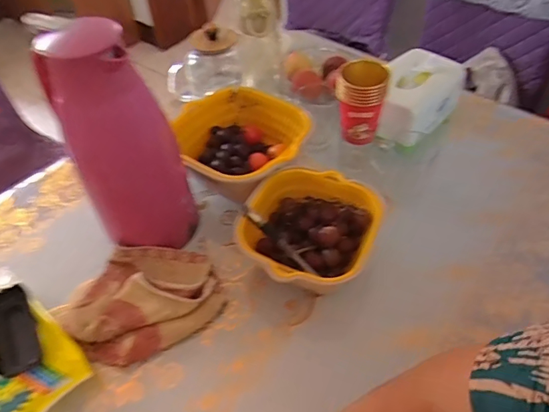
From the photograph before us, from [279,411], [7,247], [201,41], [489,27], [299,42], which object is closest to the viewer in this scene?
[279,411]

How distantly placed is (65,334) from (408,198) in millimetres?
521

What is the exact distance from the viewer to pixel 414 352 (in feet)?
1.785

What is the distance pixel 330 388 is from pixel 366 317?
102 millimetres

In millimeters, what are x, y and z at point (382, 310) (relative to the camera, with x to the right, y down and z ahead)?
(141, 136, 573)

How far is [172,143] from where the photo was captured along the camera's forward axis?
22.63 inches

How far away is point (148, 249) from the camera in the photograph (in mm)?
603

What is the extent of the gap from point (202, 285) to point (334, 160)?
0.332 metres

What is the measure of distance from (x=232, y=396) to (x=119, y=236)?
0.846 ft

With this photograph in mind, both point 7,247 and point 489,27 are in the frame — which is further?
point 489,27

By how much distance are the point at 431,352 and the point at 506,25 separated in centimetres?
97.0

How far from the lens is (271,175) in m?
0.635

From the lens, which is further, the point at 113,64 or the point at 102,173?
the point at 102,173

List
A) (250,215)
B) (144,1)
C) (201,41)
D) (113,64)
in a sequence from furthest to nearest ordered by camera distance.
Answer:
(144,1) → (201,41) → (250,215) → (113,64)

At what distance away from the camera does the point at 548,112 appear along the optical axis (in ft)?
3.520

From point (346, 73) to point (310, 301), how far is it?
34.5 cm

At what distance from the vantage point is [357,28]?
1.432m

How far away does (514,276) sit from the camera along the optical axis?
59.3cm

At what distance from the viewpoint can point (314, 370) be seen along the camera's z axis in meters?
0.533

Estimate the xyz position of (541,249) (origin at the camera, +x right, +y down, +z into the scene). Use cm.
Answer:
(37.5, 6.2, 61.8)

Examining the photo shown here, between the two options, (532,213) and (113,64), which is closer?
(113,64)

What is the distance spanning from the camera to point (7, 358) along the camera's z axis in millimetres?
481

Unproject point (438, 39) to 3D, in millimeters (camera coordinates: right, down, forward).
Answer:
(460, -469, 1237)
